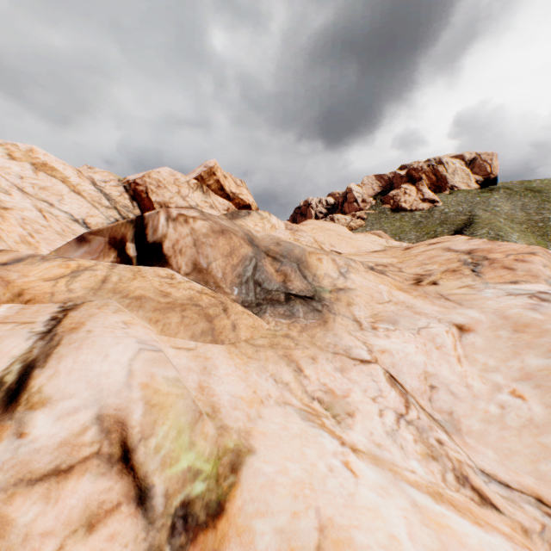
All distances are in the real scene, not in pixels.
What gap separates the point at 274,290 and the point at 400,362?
15.7ft

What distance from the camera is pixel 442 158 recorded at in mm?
79438

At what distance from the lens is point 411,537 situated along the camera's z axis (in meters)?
3.53

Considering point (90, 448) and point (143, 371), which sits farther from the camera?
point (143, 371)

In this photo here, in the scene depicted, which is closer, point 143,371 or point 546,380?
point 143,371

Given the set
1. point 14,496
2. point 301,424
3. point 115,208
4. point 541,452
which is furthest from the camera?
point 115,208

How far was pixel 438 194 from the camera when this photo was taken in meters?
78.8

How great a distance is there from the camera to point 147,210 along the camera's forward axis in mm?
20719

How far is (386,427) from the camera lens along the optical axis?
5.75 m

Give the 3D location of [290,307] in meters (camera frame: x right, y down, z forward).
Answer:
(0.52, 1.11, 9.50)

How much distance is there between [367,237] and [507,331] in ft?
80.7

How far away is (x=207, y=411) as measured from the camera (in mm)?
5086

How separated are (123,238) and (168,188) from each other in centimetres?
1319

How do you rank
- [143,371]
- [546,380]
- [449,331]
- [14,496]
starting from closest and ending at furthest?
1. [14,496]
2. [143,371]
3. [546,380]
4. [449,331]

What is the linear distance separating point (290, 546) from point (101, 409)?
306cm

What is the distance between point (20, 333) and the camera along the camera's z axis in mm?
4758

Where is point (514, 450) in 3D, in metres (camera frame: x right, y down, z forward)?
(5.13, 3.76, 5.91)

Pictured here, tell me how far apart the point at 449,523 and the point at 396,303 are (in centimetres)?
768

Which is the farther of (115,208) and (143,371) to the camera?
(115,208)

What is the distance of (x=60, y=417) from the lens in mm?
3678

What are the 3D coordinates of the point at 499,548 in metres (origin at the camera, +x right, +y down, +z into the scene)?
(3.04, 3.71, 3.74)

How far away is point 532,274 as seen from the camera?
36.9ft

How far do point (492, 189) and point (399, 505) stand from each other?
9589 cm
